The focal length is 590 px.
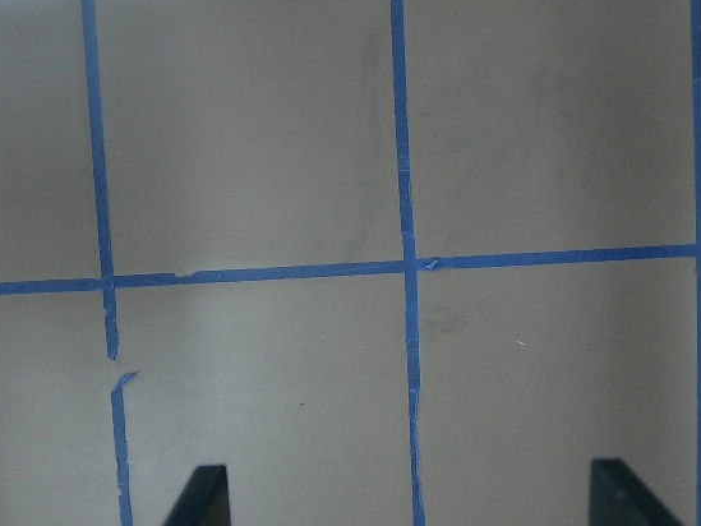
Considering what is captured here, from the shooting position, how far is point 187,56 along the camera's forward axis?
0.470 metres

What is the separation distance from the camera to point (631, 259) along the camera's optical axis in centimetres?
47.6

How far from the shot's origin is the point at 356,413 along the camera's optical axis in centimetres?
48.7

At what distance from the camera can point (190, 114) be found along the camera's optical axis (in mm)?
473

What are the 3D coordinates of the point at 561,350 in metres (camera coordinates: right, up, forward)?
(0.172, -0.072, 0.482)

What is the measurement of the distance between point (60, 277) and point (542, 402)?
1.328 ft

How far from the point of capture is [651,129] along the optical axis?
0.468 meters

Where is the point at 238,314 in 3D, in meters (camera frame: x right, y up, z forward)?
(-0.091, -0.042, 0.483)

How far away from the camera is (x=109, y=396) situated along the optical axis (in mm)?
488

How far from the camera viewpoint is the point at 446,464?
0.489 m

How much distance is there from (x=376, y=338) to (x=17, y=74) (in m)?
0.355

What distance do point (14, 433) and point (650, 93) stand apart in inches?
22.98

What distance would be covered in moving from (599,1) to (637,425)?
1.127ft

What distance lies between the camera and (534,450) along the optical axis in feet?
1.599

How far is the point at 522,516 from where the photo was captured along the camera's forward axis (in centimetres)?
49.1

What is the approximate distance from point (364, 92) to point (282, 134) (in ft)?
0.239

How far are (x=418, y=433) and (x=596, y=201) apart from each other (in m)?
0.238

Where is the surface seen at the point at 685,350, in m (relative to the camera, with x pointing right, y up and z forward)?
(0.274, -0.072, 0.480)
